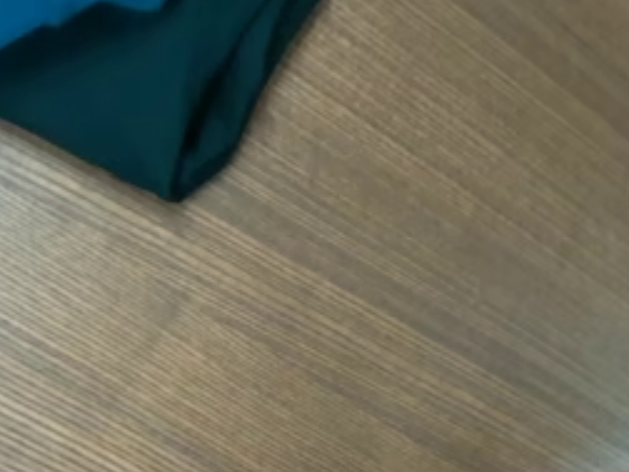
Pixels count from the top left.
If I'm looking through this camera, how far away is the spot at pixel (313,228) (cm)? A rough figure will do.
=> 33 centimeters
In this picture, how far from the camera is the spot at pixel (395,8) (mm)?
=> 356 millimeters
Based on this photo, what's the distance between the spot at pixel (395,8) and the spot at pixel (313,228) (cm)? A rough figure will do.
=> 10 centimeters
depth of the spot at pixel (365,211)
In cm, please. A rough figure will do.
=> 34 centimeters
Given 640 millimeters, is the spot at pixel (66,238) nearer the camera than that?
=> yes
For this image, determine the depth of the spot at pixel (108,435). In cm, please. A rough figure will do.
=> 29 centimeters
